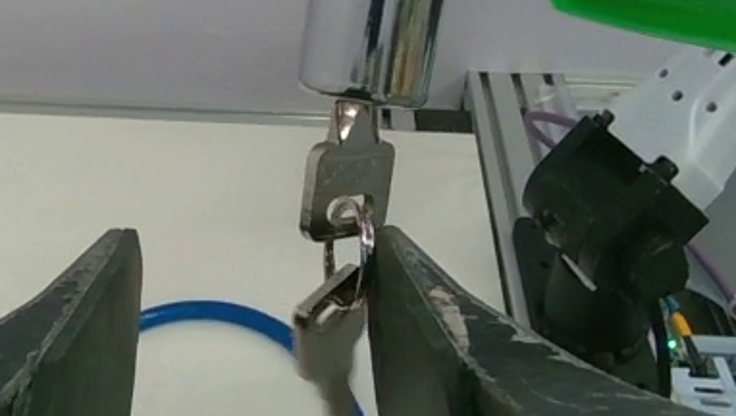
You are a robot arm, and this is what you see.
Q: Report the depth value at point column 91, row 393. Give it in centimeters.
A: ~10.2 centimeters
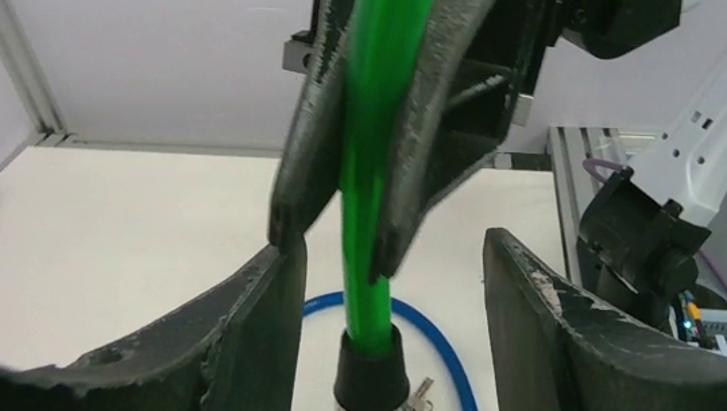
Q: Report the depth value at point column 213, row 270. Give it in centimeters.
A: ~62.0 centimeters
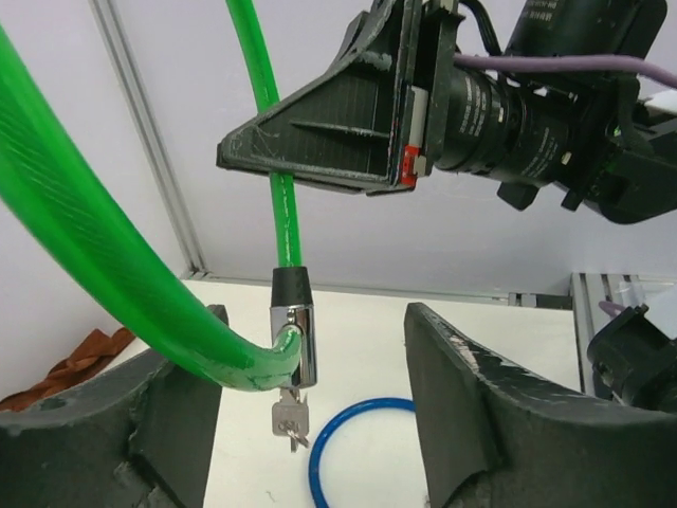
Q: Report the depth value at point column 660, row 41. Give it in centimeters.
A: ~54.3 centimeters
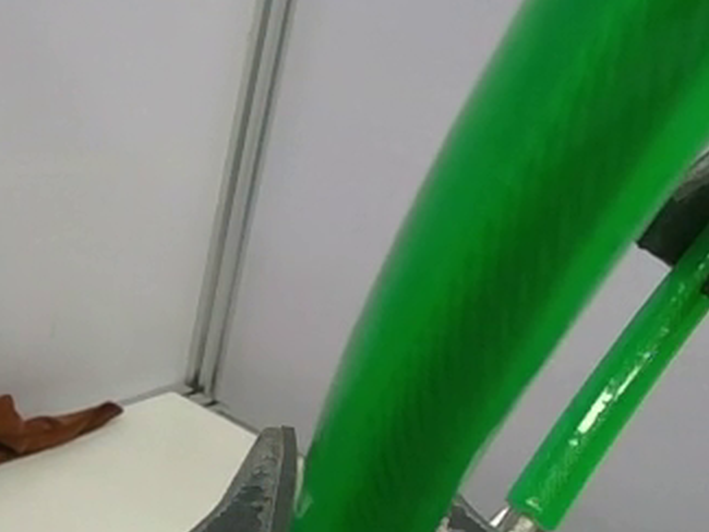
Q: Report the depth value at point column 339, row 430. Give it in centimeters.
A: ~8.4 centimeters
